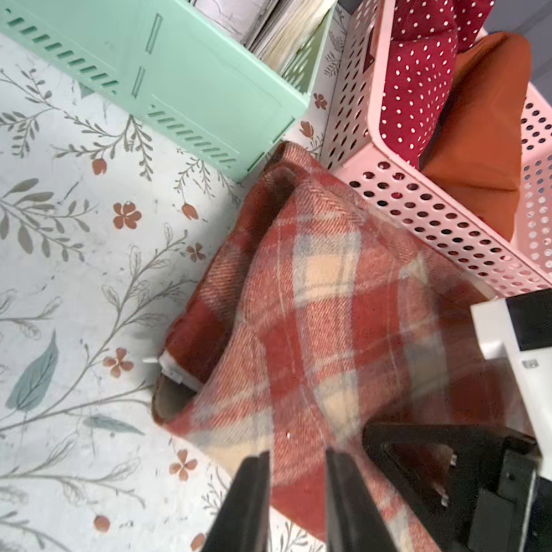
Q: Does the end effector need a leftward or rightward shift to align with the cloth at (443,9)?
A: right
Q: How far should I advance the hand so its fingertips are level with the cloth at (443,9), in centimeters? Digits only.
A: 34
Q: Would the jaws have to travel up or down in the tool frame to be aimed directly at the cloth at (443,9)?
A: up
